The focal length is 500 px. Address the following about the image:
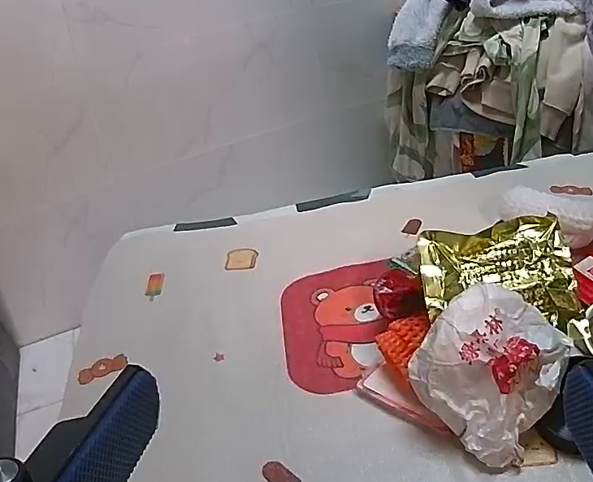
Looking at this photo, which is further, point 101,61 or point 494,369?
point 101,61

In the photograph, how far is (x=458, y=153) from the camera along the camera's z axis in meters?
1.135

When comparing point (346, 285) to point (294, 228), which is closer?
point (346, 285)

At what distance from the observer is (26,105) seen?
1063 mm

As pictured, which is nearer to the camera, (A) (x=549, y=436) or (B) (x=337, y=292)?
(A) (x=549, y=436)

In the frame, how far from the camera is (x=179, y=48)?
3.713 feet

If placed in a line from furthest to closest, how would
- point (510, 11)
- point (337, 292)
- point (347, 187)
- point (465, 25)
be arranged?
point (347, 187) → point (465, 25) → point (510, 11) → point (337, 292)

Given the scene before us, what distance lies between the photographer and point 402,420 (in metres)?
0.396

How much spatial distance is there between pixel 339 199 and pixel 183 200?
715 mm

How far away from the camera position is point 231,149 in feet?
4.290

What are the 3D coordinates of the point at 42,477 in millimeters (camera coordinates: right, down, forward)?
(-47, 43, 75)

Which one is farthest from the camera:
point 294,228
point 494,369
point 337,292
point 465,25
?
point 465,25

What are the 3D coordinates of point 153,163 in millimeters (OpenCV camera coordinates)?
(-373, -196, 1255)

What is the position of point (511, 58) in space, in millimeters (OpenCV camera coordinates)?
(424, -366, 889)

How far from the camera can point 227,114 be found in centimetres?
125.6

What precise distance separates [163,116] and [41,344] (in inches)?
31.01

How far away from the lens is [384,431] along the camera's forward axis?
39.1 centimetres

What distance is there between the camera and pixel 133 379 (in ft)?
0.350

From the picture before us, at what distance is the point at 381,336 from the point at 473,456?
0.425ft

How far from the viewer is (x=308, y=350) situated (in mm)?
486

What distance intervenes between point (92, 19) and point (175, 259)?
0.724 m

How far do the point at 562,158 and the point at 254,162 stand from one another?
83.6 centimetres

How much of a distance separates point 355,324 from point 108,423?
1.395 ft
